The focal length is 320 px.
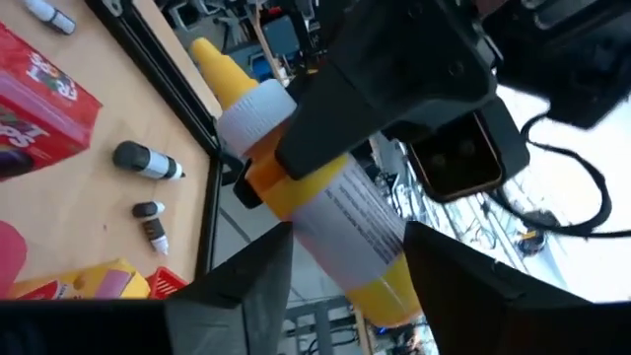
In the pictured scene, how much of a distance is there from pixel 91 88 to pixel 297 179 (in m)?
0.393

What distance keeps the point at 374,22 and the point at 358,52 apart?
13 mm

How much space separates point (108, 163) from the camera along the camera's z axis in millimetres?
368

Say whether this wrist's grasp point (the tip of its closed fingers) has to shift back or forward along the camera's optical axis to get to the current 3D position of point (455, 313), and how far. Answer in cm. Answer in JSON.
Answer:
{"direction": "back", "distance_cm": 3.5}

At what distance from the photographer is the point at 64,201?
0.986ft

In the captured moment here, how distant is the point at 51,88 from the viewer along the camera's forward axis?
7.04 inches

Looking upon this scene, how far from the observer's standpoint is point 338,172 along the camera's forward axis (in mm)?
109

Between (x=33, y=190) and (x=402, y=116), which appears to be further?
(x=33, y=190)

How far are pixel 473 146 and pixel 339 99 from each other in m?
0.098

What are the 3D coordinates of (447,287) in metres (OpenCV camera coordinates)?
(0.032, 0.027, 0.078)

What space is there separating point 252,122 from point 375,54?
1.89 inches

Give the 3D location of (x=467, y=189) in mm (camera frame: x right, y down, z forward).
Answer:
(79, 5, 167)

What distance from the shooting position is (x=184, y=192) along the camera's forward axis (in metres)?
0.506

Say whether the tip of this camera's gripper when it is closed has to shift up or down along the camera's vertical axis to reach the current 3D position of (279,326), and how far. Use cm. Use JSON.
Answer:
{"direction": "down", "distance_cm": 2.2}

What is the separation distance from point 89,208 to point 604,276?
3.661 m

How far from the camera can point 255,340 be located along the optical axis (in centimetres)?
6.6

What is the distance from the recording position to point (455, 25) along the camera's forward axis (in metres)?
0.106

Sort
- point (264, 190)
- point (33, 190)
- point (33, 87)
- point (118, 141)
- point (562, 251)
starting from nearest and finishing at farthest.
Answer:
point (264, 190), point (33, 87), point (33, 190), point (118, 141), point (562, 251)

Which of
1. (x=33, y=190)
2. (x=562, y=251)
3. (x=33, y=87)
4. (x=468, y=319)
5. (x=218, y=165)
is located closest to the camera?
(x=468, y=319)

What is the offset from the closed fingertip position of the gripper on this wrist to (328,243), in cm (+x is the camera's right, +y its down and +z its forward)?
(-0.6, 0.3, 0.0)

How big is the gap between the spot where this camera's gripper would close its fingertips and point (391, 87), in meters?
0.053

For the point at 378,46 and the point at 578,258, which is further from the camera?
the point at 578,258

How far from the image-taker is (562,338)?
1.82 inches

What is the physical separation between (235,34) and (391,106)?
3.860 metres

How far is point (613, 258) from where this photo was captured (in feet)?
8.715

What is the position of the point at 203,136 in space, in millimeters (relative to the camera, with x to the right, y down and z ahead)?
(-210, -80, 591)

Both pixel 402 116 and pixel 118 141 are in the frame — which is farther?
pixel 118 141
